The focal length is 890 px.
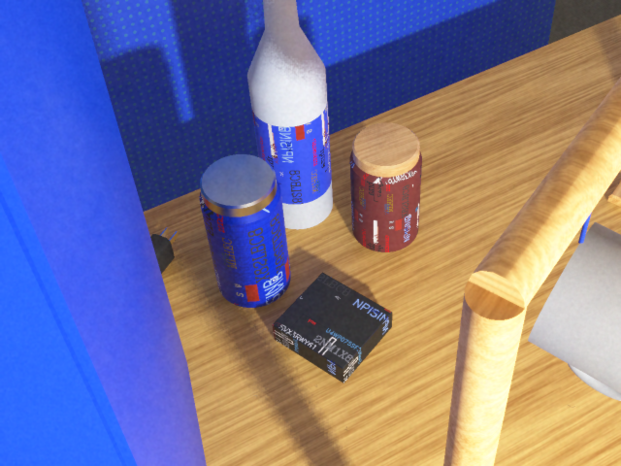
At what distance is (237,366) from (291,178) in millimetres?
200

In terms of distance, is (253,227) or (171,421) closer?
(171,421)

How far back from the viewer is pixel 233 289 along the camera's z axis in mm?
884

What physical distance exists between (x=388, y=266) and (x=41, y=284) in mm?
714

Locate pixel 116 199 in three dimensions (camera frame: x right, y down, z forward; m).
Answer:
(-0.106, -0.018, 0.488)

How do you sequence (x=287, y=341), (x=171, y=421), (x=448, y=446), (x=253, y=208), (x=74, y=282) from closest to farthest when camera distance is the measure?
(x=74, y=282)
(x=448, y=446)
(x=171, y=421)
(x=253, y=208)
(x=287, y=341)

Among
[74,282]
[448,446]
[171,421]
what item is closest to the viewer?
[74,282]

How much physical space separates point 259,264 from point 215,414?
0.15m

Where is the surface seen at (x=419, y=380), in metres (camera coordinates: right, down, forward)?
(0.103, 0.139, 0.840)

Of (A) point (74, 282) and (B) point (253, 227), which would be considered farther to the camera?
(B) point (253, 227)

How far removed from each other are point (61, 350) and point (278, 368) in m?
0.61

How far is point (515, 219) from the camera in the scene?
38.0 cm

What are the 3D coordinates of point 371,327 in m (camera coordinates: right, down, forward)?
(0.058, 0.091, 0.851)

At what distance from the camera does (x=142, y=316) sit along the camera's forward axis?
481mm

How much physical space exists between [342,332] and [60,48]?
0.52m

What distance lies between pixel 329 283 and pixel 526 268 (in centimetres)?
53.6

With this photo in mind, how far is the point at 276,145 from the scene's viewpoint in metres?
0.88

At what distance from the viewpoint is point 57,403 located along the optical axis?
0.27 m

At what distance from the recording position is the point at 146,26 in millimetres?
1085

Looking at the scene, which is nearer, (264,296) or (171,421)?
(171,421)

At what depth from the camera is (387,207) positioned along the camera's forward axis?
2.906ft

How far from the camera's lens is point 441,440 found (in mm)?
798

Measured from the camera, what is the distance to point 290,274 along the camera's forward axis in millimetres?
924
